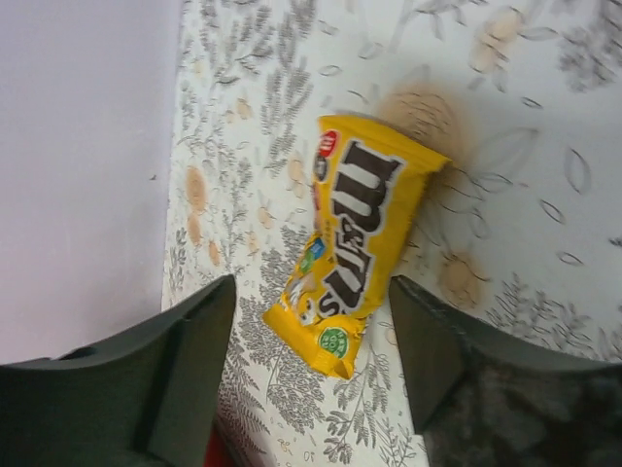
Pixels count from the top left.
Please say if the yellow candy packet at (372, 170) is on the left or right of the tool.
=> right
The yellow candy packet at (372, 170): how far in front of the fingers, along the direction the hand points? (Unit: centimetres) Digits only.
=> 2.5
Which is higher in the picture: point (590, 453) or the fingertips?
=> the fingertips
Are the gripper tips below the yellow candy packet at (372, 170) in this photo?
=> yes
